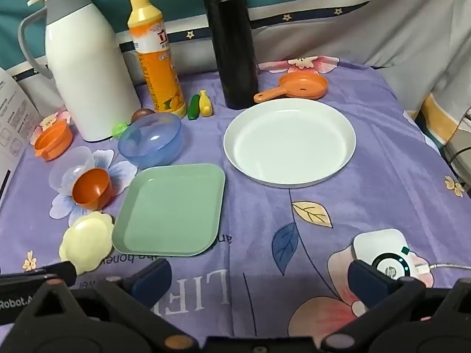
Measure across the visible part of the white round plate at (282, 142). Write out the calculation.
Actual size ≈ 18.8 cm
Edges: (223, 143), (355, 143)
Size in the image = 355 − 223 = 132 px
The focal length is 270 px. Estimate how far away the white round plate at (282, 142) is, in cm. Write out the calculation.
Depth = focal length × actual size ÷ size in the image = 270 × 18.8 ÷ 132 = 38.5 cm
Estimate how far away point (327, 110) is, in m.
0.410
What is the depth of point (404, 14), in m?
0.401
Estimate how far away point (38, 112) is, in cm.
54.9
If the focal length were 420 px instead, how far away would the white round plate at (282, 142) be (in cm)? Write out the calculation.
Depth = focal length × actual size ÷ size in the image = 420 × 18.8 ÷ 132 = 59.8 cm
